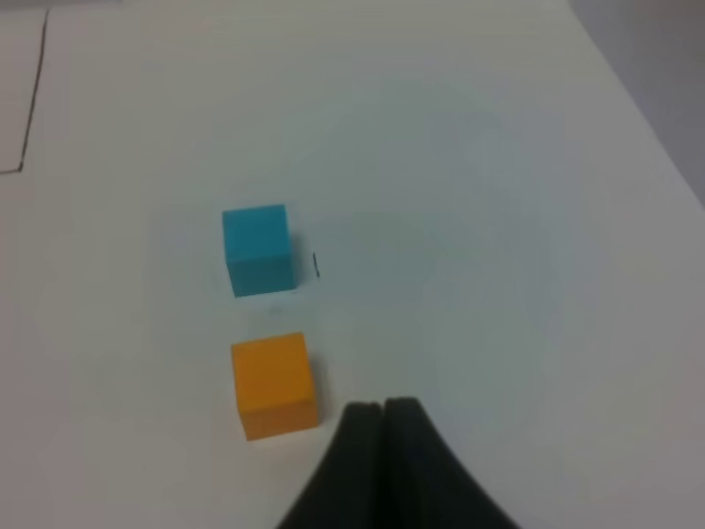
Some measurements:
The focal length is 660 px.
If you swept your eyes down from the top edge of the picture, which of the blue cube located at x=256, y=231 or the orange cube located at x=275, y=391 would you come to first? The blue cube.
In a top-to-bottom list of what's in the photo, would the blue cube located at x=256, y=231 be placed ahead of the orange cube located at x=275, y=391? Yes.
